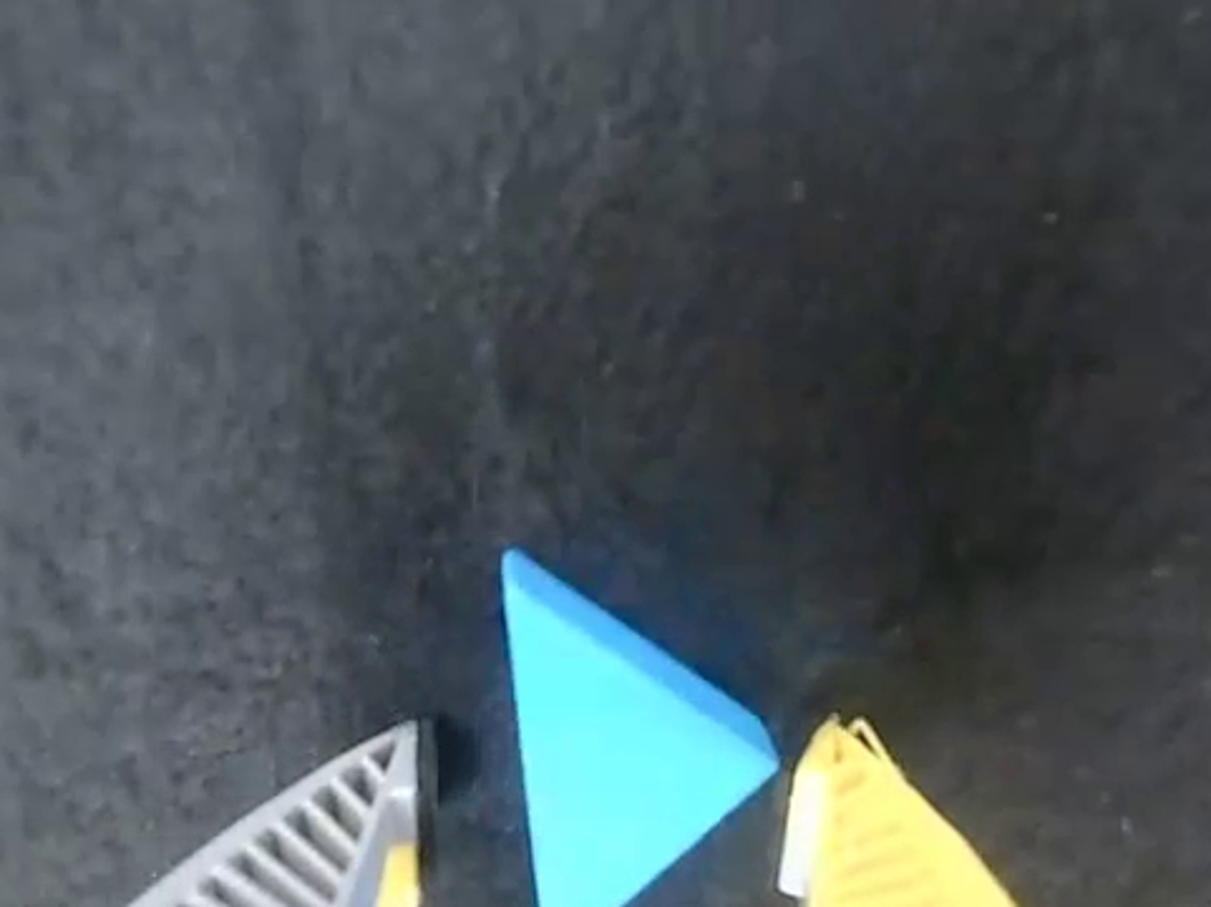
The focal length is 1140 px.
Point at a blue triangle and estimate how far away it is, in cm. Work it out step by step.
Location: (638, 757)
Opposite edges: (523, 757), (763, 729)
Size in pixels = √((763 - 523)² + (757 - 729)²) = 242 px
Actual size ≈ 2.3 cm
Distance from the camera = focal length · actual size / size in pixels = 1140 · 2.3 / 242 = 10.8 cm
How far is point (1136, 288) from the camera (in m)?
0.089
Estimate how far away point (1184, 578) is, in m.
0.102
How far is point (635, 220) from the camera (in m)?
0.085
